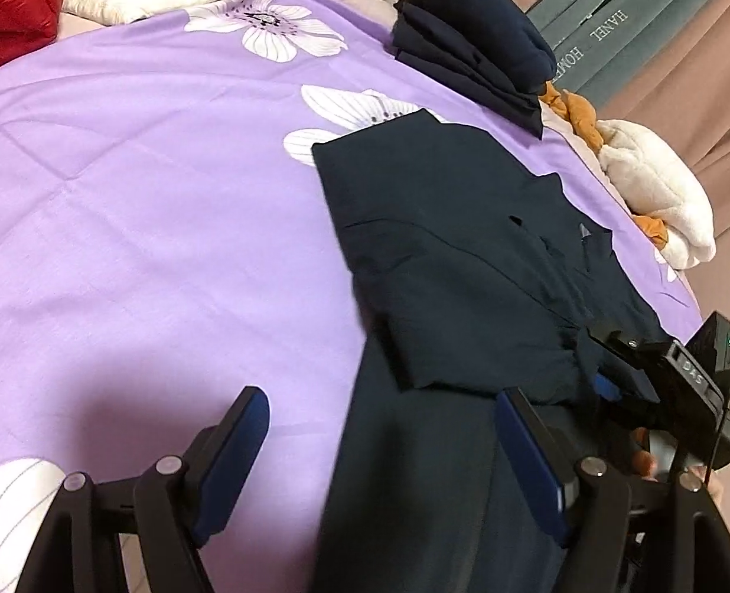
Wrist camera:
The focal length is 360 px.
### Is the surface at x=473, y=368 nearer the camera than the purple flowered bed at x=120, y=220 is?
No

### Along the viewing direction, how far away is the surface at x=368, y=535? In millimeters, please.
130 mm

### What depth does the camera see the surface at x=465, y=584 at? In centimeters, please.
13.0 cm

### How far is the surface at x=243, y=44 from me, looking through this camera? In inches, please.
11.8 in

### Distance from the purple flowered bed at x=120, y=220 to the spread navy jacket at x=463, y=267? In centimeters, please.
20.0 cm

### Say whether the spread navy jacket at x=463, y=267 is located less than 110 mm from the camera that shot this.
No

